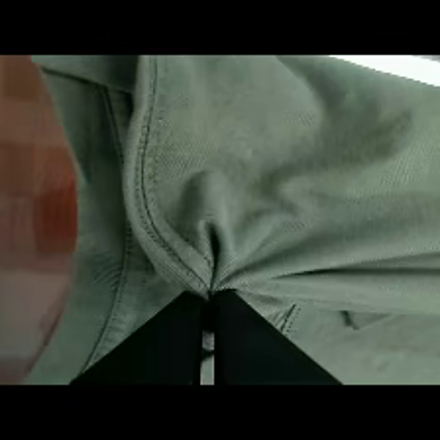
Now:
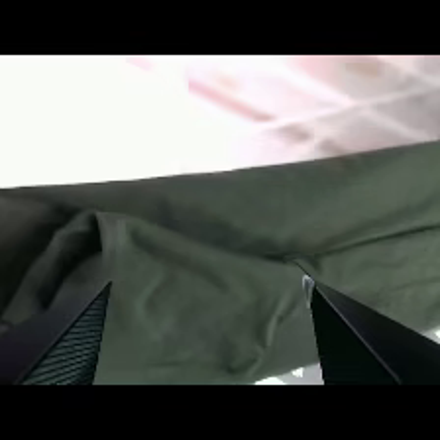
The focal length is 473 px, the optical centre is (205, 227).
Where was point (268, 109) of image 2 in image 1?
out of view
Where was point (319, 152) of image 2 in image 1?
out of view
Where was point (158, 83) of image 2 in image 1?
out of view
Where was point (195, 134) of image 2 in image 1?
out of view
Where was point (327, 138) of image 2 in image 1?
out of view
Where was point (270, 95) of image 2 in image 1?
out of view
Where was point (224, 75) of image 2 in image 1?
out of view
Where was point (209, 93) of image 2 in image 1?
out of view
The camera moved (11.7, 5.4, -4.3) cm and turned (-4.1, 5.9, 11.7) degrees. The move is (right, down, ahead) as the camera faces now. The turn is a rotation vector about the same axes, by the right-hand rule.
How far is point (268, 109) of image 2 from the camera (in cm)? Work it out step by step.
Same point in image 1: out of view, so can't triangulate
Depth by eye ~ 29.6 cm
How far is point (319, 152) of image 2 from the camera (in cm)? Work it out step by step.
Same point in image 1: out of view, so can't triangulate
Depth by eye ~ 31.7 cm
